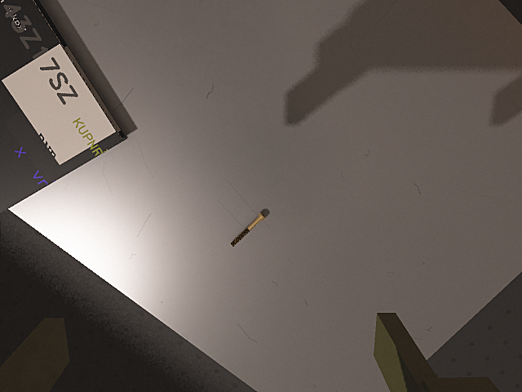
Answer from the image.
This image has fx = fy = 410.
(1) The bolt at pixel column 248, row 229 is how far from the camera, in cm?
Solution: Looks like 23.5 cm.
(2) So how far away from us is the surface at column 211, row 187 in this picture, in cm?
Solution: 23.3 cm or so.
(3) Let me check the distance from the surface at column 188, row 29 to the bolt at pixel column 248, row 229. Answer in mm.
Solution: I'd say 113 mm.
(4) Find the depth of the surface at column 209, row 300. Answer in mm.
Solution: 249 mm.
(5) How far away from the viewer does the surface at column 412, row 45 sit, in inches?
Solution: About 8.5 in.
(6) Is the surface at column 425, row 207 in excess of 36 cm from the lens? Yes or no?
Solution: no
